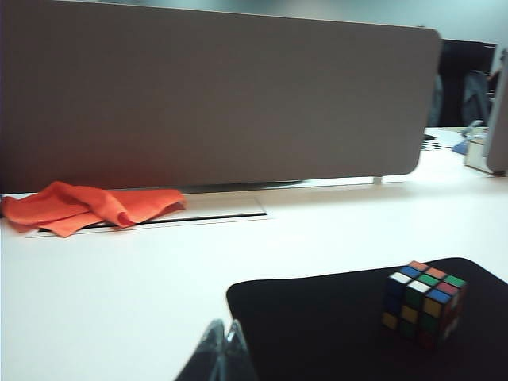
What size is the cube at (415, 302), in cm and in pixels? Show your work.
Physical span ~ 7.8 cm
Edges: (385, 290), (458, 319)
Span in pixels = sqrt((458 - 385)**2 + (319 - 290)**2) = 79 px
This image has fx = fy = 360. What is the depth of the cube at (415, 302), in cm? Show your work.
Distance = focal length * physical span / span in pixels = 360 * 7.8 / 79 = 35.5 cm
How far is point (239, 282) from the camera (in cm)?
45.1
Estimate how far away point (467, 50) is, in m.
2.008
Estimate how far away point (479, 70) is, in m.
2.056
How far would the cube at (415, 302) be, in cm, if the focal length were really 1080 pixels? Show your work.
Distance = focal length * physical span / span in pixels = 1080 * 7.8 / 79 = 106.6 cm
